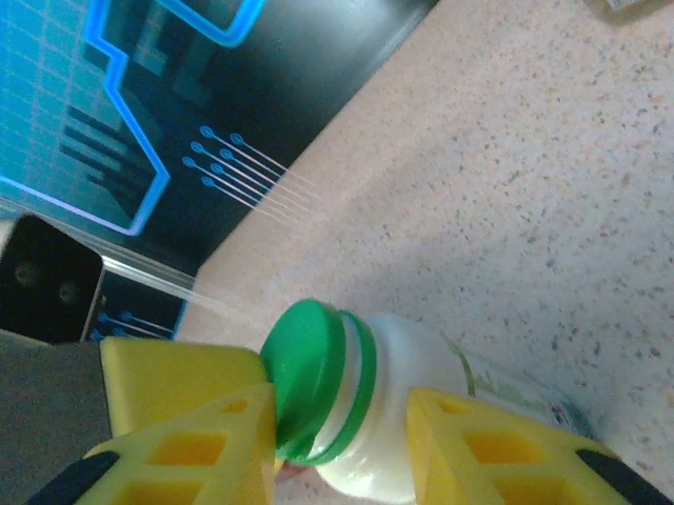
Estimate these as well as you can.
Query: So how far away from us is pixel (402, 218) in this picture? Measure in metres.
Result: 0.294 metres from the camera.
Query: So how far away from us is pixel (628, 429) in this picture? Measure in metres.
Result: 0.129 metres from the camera.
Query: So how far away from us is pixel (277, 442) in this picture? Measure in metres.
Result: 0.091 metres from the camera.
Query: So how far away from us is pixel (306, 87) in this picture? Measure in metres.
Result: 0.505 metres from the camera.
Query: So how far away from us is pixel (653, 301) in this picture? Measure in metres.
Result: 0.139 metres from the camera.
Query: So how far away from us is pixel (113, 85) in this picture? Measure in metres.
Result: 0.536 metres from the camera.
